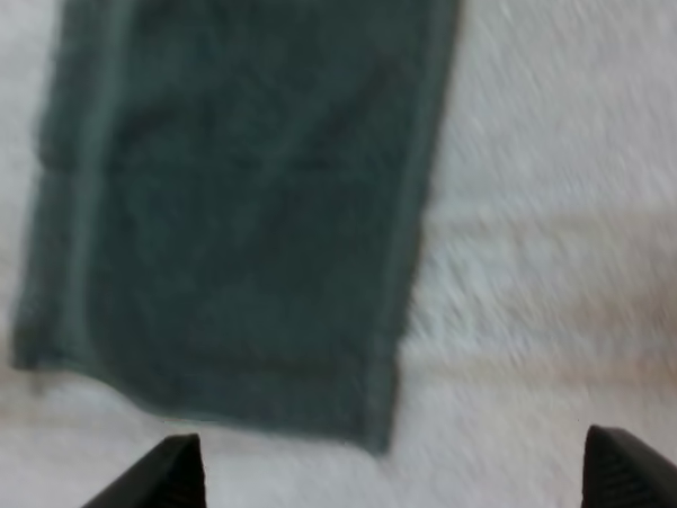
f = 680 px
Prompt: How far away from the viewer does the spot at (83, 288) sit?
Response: 46 cm

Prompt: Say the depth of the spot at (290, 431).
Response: 39 cm

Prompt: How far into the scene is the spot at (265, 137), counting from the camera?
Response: 40 cm

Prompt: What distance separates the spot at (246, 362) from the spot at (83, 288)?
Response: 13 cm

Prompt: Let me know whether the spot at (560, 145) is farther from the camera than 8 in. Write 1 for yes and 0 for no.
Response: 1

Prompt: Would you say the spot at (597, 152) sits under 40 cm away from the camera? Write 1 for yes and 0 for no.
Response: 1

